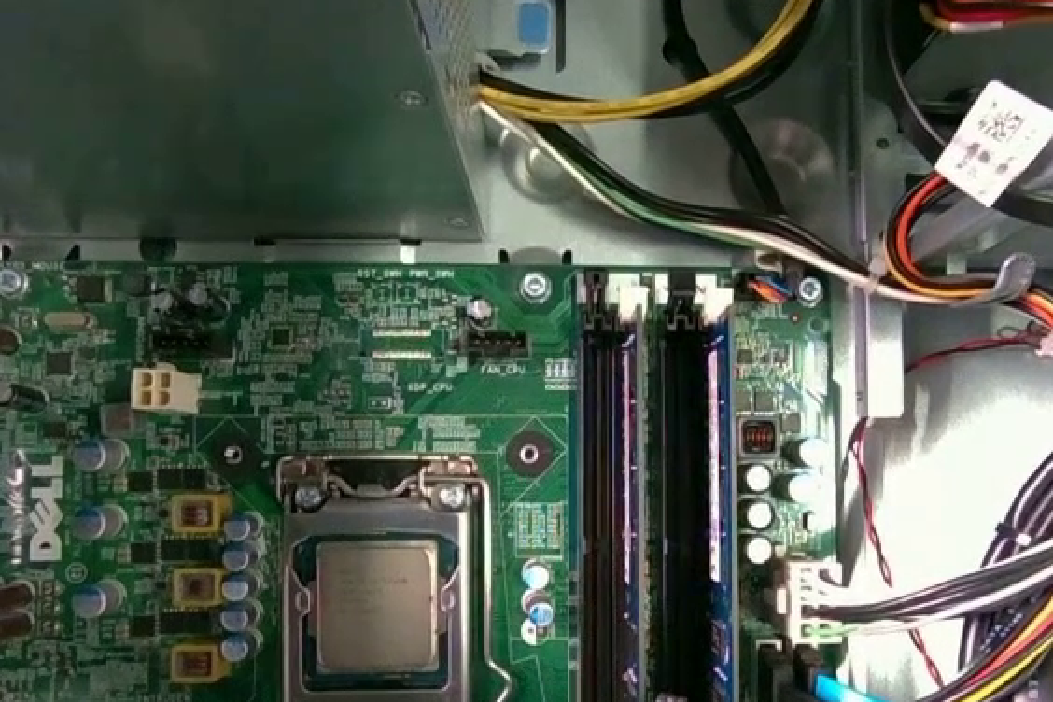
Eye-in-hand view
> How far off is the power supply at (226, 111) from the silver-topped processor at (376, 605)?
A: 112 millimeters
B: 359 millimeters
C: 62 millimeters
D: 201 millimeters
A
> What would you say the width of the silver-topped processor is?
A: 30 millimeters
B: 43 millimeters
A
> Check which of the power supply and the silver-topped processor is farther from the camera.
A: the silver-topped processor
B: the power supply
A
